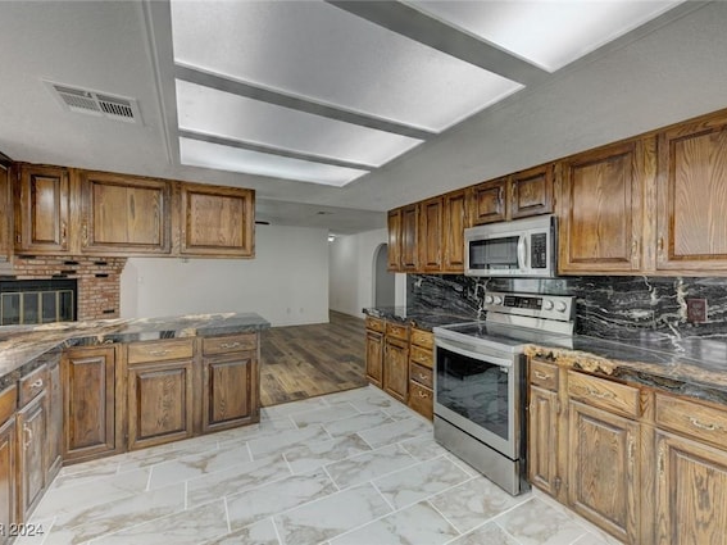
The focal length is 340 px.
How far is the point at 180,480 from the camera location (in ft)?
7.70

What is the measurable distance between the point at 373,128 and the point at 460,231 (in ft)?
5.02

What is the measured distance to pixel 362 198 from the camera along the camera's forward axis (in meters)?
3.84

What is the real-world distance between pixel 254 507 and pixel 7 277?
4.02 meters

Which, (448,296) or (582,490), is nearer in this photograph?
(582,490)

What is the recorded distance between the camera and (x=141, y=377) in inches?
107

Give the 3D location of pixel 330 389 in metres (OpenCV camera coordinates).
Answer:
(-0.38, 1.37, 4.02)

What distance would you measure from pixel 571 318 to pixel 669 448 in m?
1.03

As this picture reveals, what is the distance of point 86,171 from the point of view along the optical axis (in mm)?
2909

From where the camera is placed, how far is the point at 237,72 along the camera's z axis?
1.53m

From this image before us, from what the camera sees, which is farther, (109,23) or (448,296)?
(448,296)

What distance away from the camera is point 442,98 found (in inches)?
66.7

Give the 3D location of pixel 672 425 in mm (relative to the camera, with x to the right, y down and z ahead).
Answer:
(1419, 698, 1479)

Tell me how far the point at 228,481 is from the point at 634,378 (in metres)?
2.50

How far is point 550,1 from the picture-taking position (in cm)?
105

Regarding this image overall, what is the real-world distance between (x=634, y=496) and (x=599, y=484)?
165mm

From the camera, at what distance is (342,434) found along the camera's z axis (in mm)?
2947

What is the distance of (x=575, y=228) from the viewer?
2240 millimetres

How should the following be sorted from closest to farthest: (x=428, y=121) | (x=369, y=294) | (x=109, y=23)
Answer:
(x=109, y=23) → (x=428, y=121) → (x=369, y=294)

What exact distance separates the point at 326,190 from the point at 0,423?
2764 millimetres

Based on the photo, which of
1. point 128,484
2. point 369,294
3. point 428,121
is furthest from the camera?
point 369,294

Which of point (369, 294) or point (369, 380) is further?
point (369, 294)

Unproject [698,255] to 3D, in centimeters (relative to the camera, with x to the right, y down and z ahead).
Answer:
(174, -9, 167)
